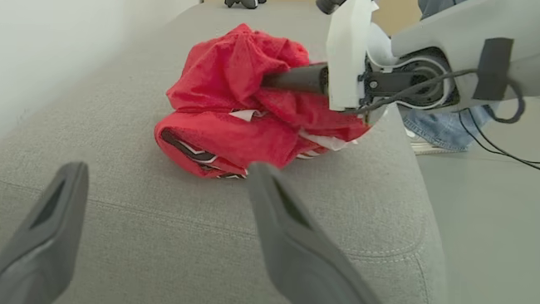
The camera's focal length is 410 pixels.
What's the z-distance of the spot at (46, 96) from the camera (inches)? A rough figure will do.
Answer:
36 inches
Measure how far the spot at (311, 75) and the clothing near (234, 103) are from each other. Give it in inches. A rough figure will do.
Answer:
4 inches
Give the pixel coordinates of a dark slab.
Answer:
This image doesn't seem to have a dark slab in it.
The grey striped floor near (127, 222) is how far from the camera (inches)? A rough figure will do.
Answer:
I can't tell, because I don't see any grey striped floor.
What depth does the camera see the spot at (467, 255) at (inches)? A rough figure will do.
Answer:
39 inches
